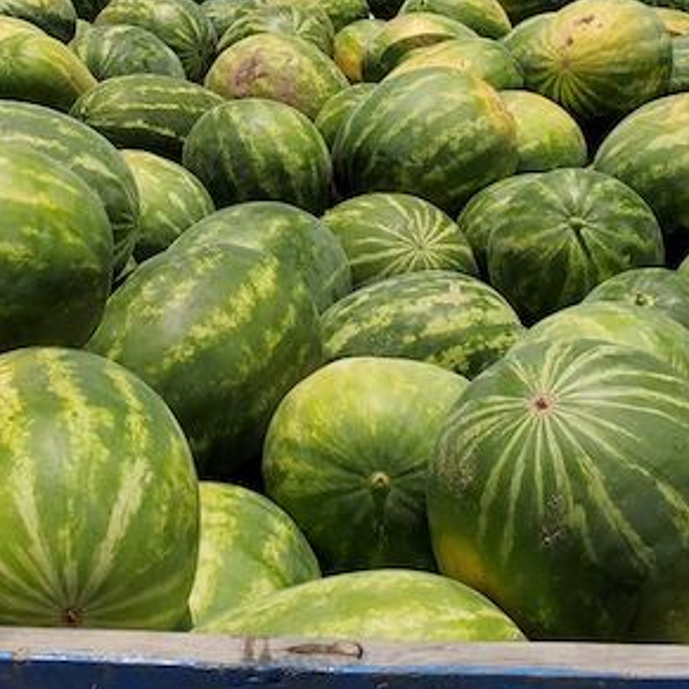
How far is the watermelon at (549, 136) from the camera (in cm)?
387.5
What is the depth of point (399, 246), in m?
3.205
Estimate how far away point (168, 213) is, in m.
3.240
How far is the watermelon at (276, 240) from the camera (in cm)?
294.3
